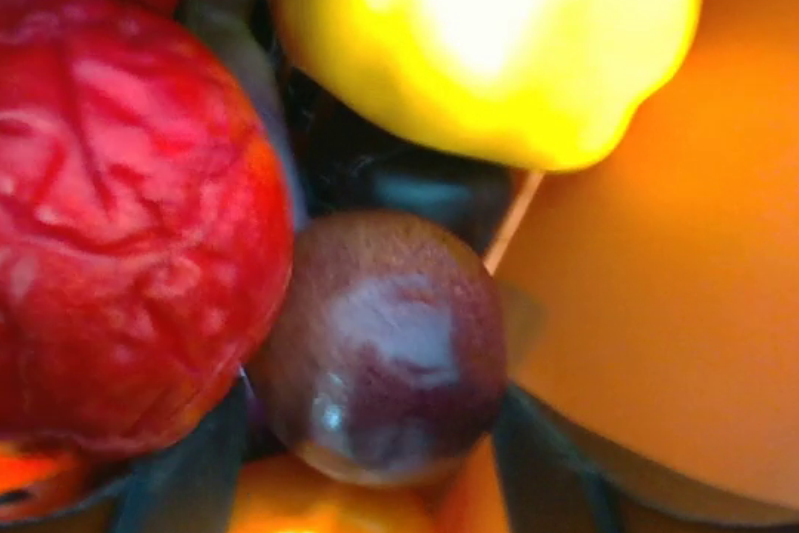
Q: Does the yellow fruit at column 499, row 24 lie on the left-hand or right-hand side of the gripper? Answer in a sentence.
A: From the hand's current position, the yellow fruit at column 499, row 24 is to the right.
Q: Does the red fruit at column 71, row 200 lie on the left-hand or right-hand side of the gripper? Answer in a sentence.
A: From the hand's current position, the red fruit at column 71, row 200 is to the left.
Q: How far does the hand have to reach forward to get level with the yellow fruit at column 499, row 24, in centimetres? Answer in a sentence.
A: Ignoring sideways offset, the yellow fruit at column 499, row 24 is ahead of the fingertips along the gripper's pointing direction by 1.9cm.
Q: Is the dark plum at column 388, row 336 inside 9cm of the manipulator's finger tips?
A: yes
